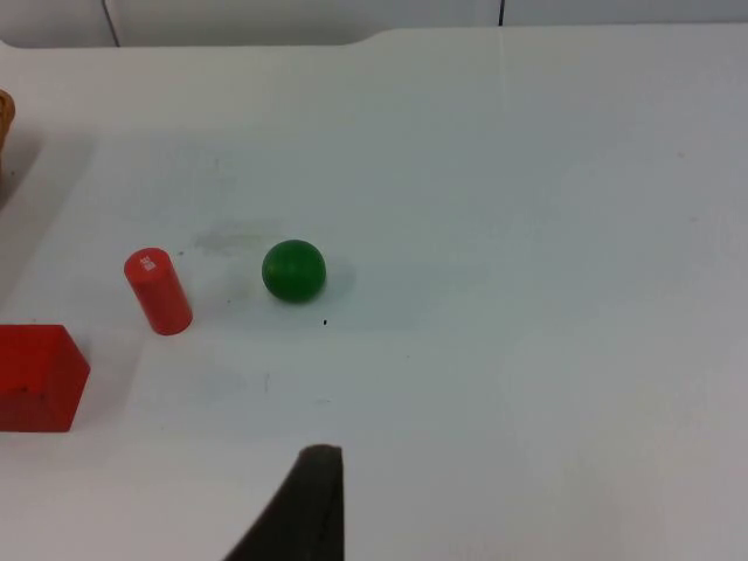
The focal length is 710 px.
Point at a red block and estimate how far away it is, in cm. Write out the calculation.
Position in the image: (44, 368)
Edges: (44, 325), (44, 431)
Apparent span = 431 − 325 = 106 px
Physical span ≈ 6.5 cm
Distance = focal length × physical span ÷ apparent span = 710 × 6.5 ÷ 106 = 43.5 cm
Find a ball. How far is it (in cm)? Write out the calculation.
Position in the image: (295, 274)
Edges: (262, 271), (325, 271)
Apparent span = 325 − 262 = 63 px
Physical span ≈ 4.2 cm
Distance = focal length × physical span ÷ apparent span = 710 × 4.2 ÷ 63 = 47.3 cm
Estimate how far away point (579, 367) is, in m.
0.46
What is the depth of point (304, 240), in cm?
53.8
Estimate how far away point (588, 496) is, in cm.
40.1
